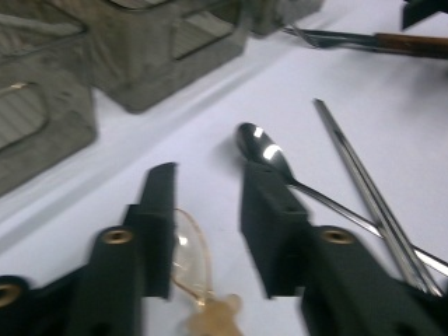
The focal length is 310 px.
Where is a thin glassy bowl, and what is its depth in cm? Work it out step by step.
Pixel: (191, 254)
Edge pixels: (186, 214), (194, 304)
Size in pixels = √((194 - 186)² + (304 - 214)²) = 90 px
Real size ≈ 5.0 cm
Distance = focal length · real size / size in pixels = 310 · 5.0 / 90 = 17.2 cm
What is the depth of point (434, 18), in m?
0.409
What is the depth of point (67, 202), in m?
0.176
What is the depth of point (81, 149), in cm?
20.1
